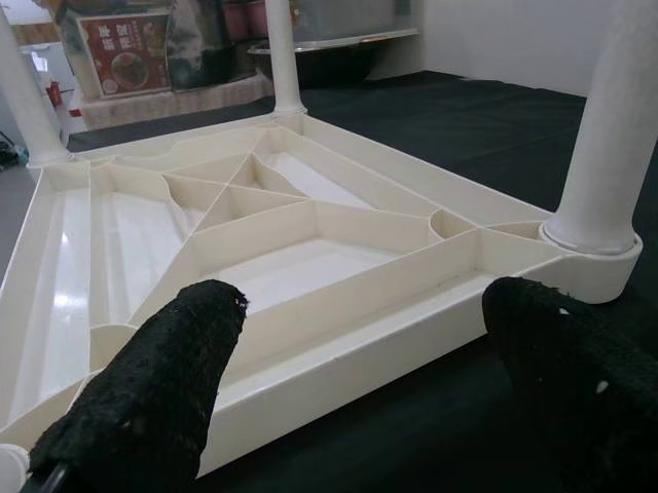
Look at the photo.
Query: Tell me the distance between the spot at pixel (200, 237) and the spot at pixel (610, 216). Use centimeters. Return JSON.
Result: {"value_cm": 24.9}
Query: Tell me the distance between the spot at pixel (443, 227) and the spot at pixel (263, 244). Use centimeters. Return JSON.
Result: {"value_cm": 12.9}
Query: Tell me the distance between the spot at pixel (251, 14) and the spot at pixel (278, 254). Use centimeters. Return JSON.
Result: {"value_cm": 98.3}
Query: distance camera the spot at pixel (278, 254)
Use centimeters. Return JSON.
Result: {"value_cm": 31.0}
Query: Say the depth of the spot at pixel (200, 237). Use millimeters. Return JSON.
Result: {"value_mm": 287}
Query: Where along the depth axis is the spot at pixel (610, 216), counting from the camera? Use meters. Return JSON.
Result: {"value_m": 0.223}
